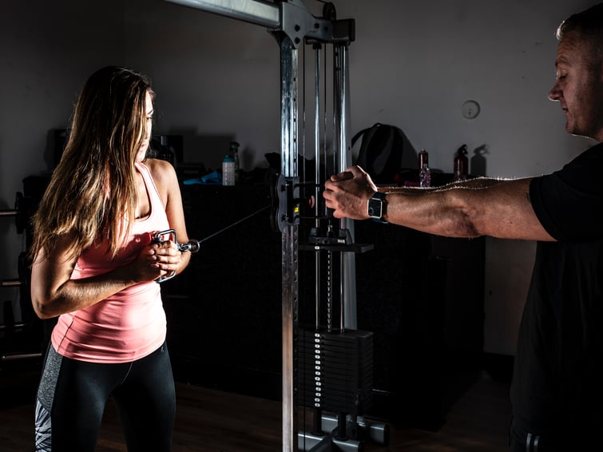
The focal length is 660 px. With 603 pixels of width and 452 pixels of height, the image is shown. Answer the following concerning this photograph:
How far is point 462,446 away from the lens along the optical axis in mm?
2954

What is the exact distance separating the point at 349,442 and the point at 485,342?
54.0 inches

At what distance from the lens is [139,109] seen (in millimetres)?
1615

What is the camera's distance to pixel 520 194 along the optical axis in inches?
50.0

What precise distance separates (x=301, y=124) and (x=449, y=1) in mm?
1122

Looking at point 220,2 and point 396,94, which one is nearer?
point 220,2

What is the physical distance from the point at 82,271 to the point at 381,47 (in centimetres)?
283

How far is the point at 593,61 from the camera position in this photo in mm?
1285

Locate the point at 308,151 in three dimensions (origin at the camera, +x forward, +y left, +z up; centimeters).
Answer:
(418, -5, 47)

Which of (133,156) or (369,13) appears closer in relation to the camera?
(133,156)

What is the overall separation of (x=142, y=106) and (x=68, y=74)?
3228 mm

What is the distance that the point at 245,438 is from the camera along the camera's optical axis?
10.0 feet

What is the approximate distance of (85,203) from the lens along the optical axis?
1.53 m

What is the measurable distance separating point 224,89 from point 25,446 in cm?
255

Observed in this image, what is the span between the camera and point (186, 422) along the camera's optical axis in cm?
321

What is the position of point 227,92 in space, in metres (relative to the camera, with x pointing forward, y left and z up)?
(4.47, 0.50, 0.91)

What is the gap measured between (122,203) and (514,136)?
2687 mm

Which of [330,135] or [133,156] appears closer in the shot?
[133,156]

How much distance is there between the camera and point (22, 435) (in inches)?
120

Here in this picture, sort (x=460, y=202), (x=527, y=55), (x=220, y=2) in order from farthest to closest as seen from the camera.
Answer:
(x=527, y=55), (x=220, y=2), (x=460, y=202)

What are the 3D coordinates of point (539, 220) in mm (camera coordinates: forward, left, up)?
(1230, -444, 11)

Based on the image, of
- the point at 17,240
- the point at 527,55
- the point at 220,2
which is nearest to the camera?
the point at 220,2

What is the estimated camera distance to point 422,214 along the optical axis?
1459 mm
